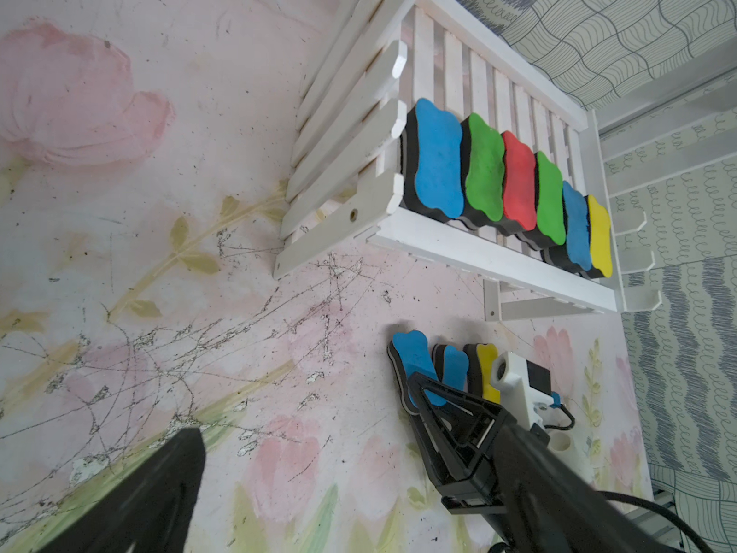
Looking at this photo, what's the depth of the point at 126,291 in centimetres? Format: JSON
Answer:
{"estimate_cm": 21.3}
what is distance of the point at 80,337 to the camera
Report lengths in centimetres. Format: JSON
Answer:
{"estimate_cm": 19.5}
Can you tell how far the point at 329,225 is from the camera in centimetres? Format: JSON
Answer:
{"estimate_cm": 18.9}
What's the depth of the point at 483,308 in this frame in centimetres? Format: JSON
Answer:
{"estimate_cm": 42.5}
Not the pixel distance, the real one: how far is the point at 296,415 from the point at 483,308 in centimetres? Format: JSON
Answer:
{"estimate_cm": 27.8}
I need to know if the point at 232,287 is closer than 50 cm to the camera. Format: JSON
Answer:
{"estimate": true}
